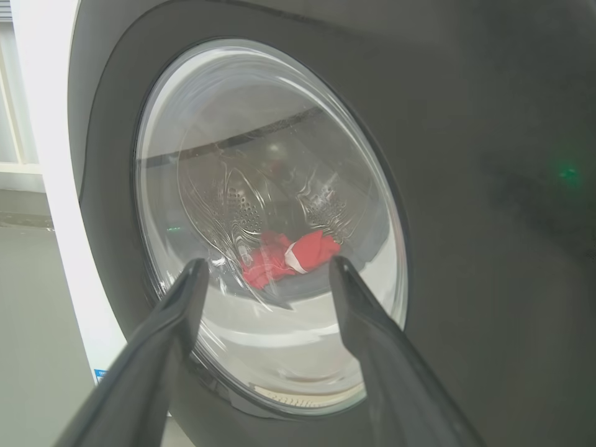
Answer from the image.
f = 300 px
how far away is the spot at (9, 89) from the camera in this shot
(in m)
Estimated at 0.992 metres.
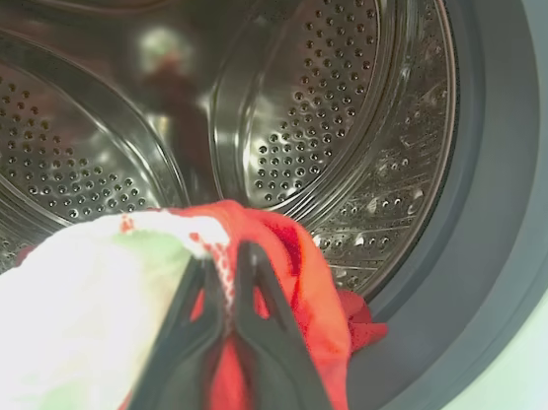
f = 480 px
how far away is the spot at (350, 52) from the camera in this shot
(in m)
Estimated at 0.508 metres.
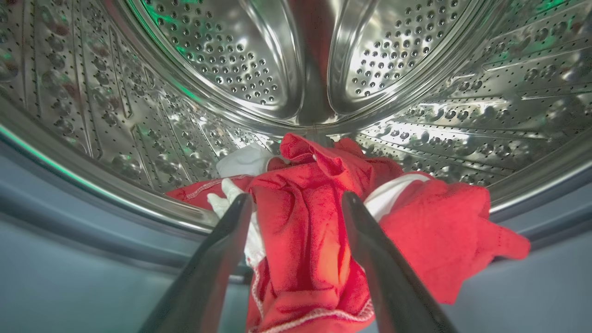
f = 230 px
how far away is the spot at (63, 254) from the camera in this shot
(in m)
Estimated at 0.110 metres.
